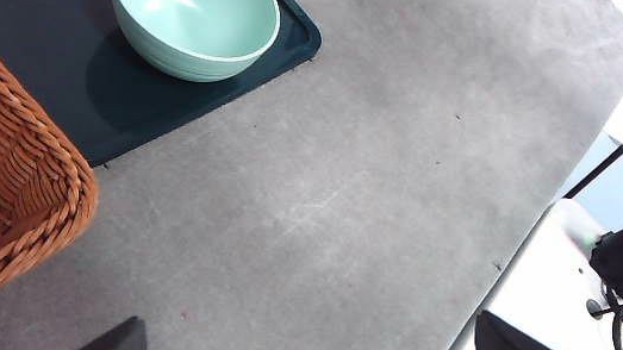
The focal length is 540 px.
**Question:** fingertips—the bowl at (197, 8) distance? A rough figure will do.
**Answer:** ~15 inches

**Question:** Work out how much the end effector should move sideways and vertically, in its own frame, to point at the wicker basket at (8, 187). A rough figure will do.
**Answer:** left by 7 inches, down by 1 inch

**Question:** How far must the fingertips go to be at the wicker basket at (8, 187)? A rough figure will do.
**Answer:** ~10 inches

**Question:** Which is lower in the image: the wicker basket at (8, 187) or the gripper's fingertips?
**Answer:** the gripper's fingertips

